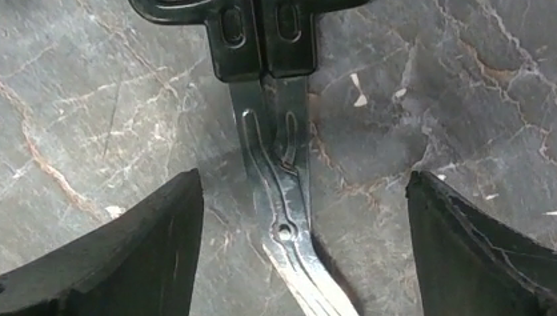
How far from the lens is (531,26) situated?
137mm

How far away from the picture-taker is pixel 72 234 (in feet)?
0.549

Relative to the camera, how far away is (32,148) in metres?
0.157

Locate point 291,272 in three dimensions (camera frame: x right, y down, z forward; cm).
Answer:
(0.4, 3.3, 16.9)

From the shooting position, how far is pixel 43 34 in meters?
0.144

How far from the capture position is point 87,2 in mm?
140

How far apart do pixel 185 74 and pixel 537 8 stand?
89 mm

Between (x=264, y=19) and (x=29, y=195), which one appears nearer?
(x=264, y=19)

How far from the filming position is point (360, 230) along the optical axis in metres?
0.163

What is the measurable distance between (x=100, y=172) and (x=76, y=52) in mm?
33

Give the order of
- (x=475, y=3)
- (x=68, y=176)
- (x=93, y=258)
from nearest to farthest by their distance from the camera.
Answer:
(x=93, y=258)
(x=475, y=3)
(x=68, y=176)

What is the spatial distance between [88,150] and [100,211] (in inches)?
0.73

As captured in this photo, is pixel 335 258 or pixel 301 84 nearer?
pixel 301 84

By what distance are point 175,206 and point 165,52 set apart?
4.5cm

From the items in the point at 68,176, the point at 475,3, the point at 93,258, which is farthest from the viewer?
the point at 68,176

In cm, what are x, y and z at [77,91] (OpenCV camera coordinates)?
(-5.1, -1.7, 14.9)

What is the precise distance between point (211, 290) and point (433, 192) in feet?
0.259

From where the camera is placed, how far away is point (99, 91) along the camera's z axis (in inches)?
5.87

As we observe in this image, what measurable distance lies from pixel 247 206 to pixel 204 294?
0.106 feet

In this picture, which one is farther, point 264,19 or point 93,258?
point 264,19

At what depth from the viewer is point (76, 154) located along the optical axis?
0.157 m

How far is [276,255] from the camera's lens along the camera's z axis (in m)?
0.167

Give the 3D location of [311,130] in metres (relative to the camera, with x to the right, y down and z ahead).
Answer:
(0.009, -0.007, 0.151)
